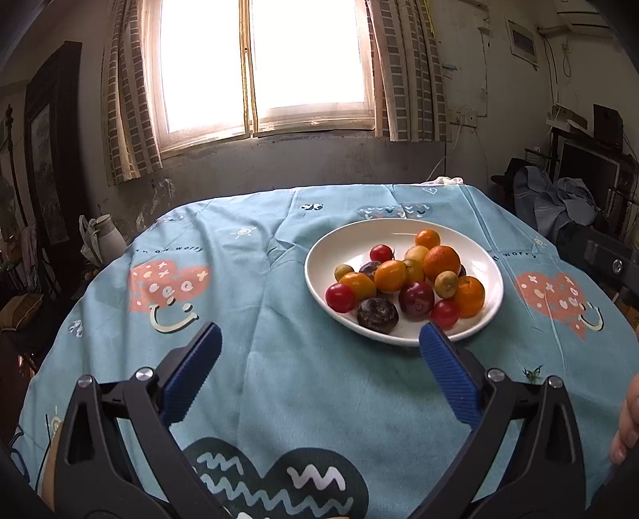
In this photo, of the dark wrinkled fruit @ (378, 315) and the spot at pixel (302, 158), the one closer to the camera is the dark wrinkled fruit @ (378, 315).
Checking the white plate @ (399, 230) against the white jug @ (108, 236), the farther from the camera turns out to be the white jug.
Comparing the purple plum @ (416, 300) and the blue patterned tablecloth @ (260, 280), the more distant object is the blue patterned tablecloth.
